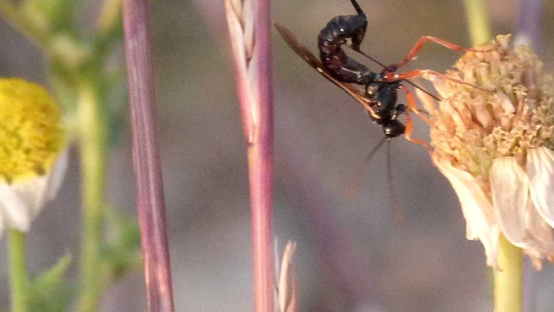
Q: How far is the pollen-covered flower disc at (507, 151) from where the picture was taken? Answer in centimeters. Round it.
A: 8 cm.
Q: How far does the white petal at (473, 209) lie from the point of view of this shot? Answer in centimeters. Round it.
A: 8 cm.
